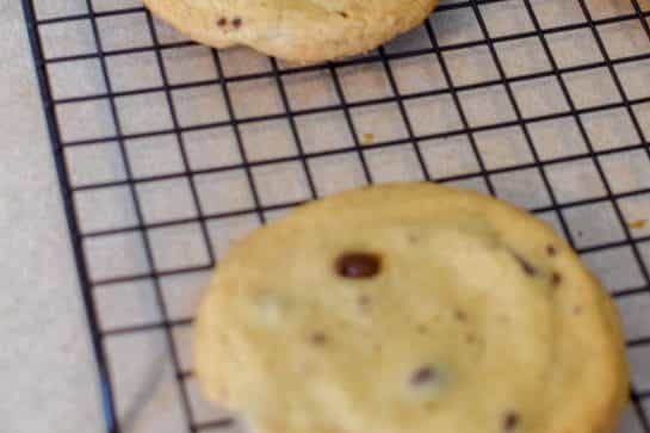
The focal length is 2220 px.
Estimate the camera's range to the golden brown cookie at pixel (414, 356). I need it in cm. About 49.7 cm.
